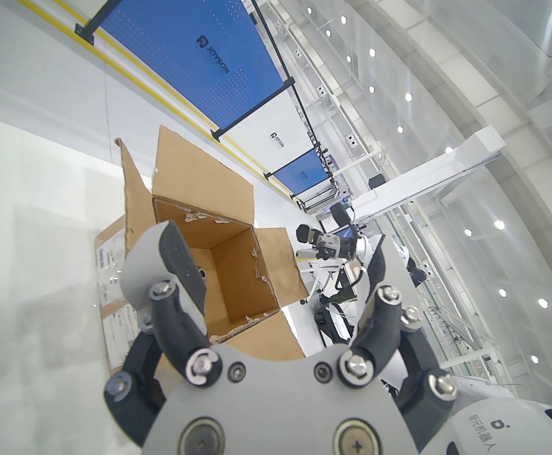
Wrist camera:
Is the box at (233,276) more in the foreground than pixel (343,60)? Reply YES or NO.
YES
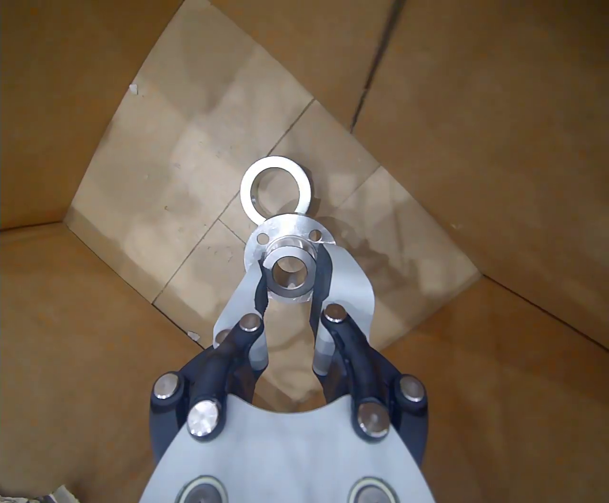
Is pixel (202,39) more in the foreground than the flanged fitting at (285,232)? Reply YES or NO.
NO
